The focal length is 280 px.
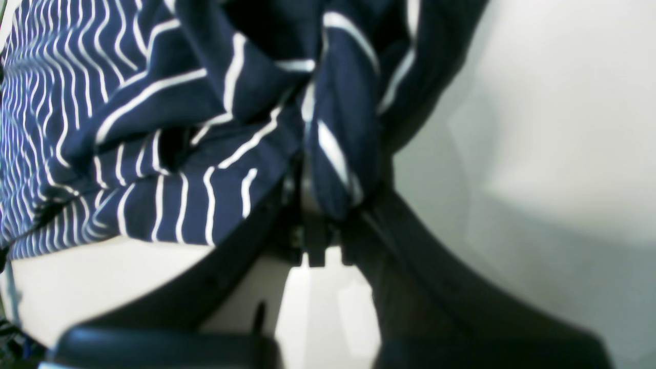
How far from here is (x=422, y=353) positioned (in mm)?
38

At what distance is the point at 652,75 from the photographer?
0.252 feet

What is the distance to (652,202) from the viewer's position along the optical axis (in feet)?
0.256

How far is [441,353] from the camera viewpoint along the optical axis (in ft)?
0.125
